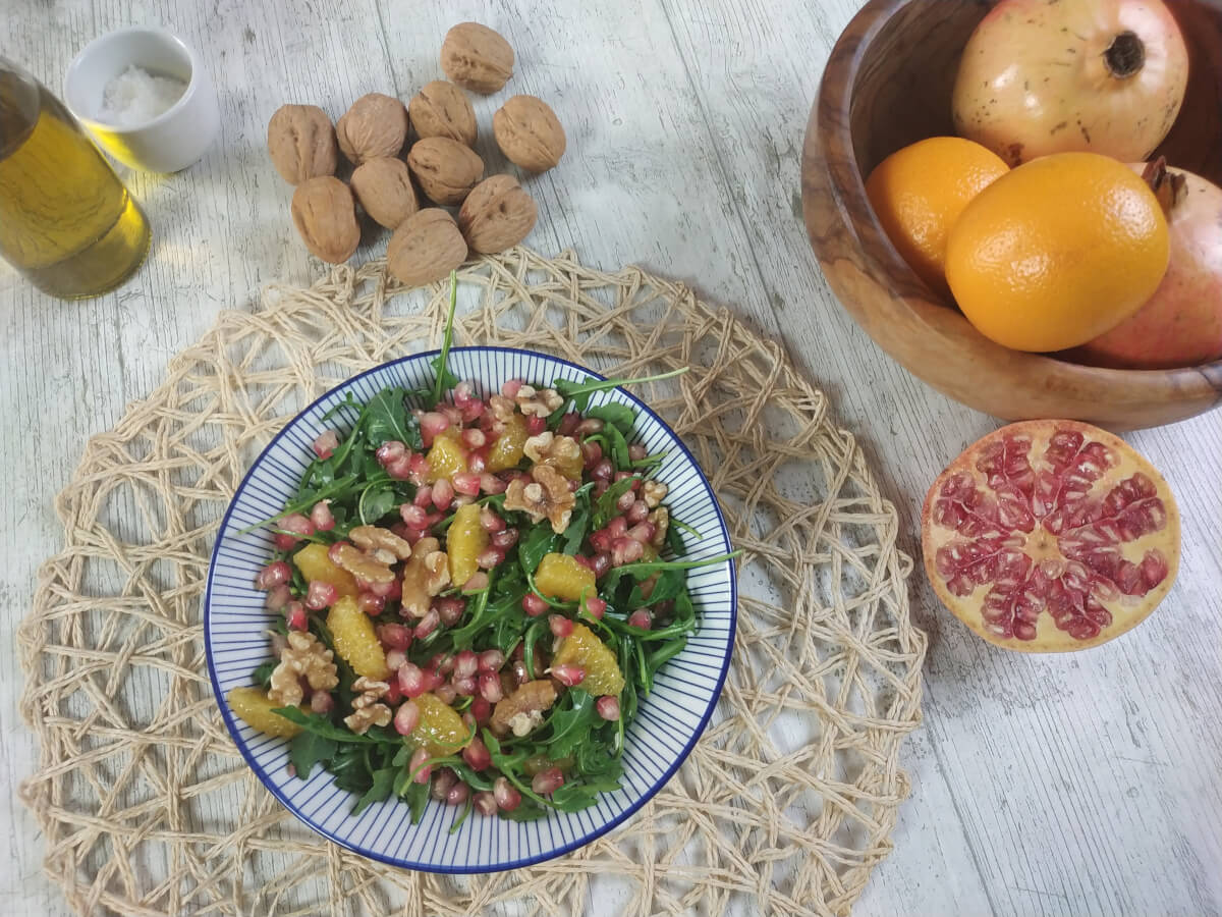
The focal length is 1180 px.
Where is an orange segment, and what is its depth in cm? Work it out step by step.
Location: (356, 640)
Edges: (336, 601), (380, 680)
Apparent span = sqrt((380 - 336)^2 + (680 - 601)^2) = 90 px
Physical span: about 3.5 cm
Distance from the camera = focal length * physical span / apparent span = 1180 * 3.5 / 90 = 45.9 cm
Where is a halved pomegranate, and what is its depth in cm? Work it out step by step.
Location: (1051, 536)
Edges: (922, 533), (1178, 540)
Apparent span = sqrt((1178 - 922)^2 + (540 - 533)^2) = 256 px
Physical span: about 10.9 cm
Distance from the camera = focal length * physical span / apparent span = 1180 * 10.9 / 256 = 50.2 cm
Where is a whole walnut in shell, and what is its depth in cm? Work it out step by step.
Location: (326, 218)
Edges: (312, 178), (342, 262)
Apparent span = sqrt((342 - 312)^2 + (262 - 178)^2) = 89 px
Physical span: about 4.1 cm
Distance from the camera = focal length * physical span / apparent span = 1180 * 4.1 / 89 = 54.4 cm
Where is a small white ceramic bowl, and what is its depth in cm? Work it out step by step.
Location: (161, 129)
Edges: (85, 47), (204, 151)
Apparent span = sqrt((204 - 85)^2 + (151 - 47)^2) = 158 px
Physical span: about 7.5 cm
Distance from the camera = focal length * physical span / apparent span = 1180 * 7.5 / 158 = 56.0 cm
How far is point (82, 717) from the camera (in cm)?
50.4
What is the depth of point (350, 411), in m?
0.491
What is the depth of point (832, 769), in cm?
50.7
